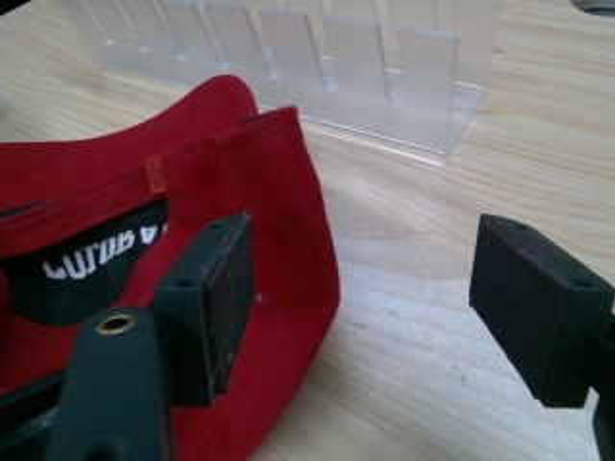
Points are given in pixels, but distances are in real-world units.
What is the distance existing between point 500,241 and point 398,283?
0.308 ft

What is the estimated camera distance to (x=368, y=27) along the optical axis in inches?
7.25

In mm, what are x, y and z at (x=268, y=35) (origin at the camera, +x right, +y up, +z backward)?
(-20, 103, -222)

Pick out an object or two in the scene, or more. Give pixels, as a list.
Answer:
- clear plastic slotted rack [308, 66]

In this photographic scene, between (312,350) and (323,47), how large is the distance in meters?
0.15

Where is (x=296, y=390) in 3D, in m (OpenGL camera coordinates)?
(-0.004, -0.062, -0.162)

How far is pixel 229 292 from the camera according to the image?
0.279 ft

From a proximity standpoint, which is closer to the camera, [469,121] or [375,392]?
[375,392]

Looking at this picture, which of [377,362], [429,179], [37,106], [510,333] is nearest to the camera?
[510,333]

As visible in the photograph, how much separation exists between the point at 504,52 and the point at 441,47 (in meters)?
0.12

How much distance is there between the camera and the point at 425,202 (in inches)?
8.02

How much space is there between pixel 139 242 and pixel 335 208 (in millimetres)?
96

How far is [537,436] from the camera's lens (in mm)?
136

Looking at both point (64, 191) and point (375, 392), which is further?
point (64, 191)

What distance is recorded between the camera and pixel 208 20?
0.801 feet

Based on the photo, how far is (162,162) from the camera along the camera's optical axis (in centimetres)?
20.6

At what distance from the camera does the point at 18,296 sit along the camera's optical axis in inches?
7.61

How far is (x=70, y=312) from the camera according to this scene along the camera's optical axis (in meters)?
0.19
